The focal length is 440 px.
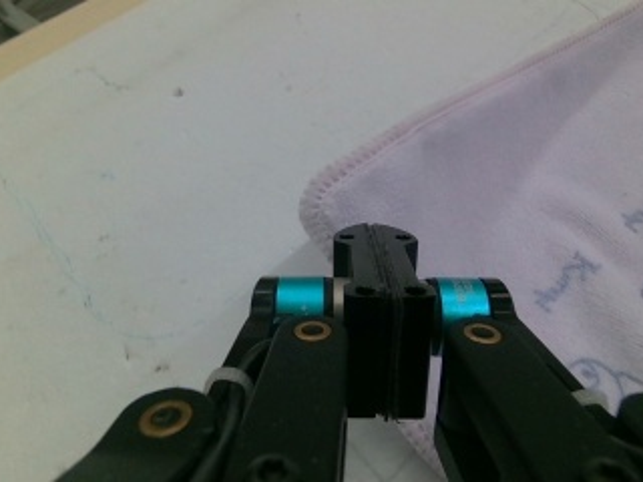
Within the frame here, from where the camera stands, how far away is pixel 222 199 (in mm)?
186

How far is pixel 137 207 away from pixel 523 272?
0.514 ft

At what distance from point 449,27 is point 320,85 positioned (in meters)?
0.080

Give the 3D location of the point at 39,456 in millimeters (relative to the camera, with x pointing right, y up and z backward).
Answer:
(-90, -69, -139)

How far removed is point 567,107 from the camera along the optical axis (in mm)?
187

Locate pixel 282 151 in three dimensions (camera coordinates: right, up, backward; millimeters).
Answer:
(-18, 40, -197)

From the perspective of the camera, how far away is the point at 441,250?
159 millimetres

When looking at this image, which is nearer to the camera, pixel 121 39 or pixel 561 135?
pixel 561 135

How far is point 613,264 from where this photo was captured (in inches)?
5.96

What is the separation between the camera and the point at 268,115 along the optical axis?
210mm

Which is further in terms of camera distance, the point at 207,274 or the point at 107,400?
the point at 207,274

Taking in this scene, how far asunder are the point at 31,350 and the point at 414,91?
0.637 ft

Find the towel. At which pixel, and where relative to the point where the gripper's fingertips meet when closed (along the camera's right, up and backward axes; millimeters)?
(585, 201), offset (90, 22, -53)

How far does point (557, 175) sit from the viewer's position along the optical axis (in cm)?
17.3

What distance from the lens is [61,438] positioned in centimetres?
14.1

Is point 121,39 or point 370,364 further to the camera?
point 121,39

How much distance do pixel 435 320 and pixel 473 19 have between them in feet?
0.696

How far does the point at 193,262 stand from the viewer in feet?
0.562
